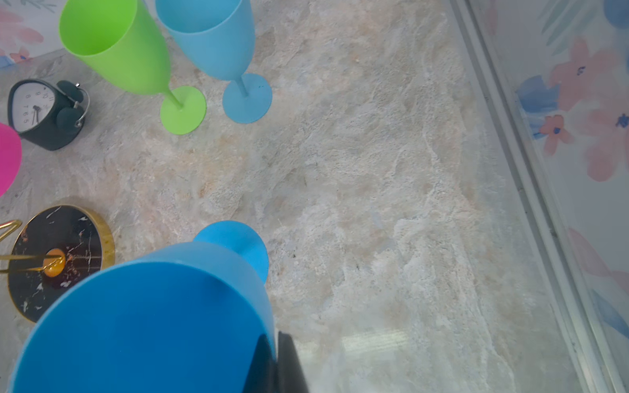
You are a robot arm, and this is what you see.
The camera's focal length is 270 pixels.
Camera distance of pixel 363,128?
a. 251.9 cm b. 70.5 cm c. 133.2 cm d. 37.3 cm
d
What depth does the camera see pixel 526,270 at?
a. 33.8 cm b. 52.7 cm
a
Could you tell me how far apart pixel 226,131 and pixel 279,273 really are?
a. 29.6 cm b. 43.0 cm c. 20.3 cm
c
Estimate the camera's range to pixel 382,387.
a. 18.5 cm b. 31.4 cm c. 53.5 cm d. 10.8 cm
b
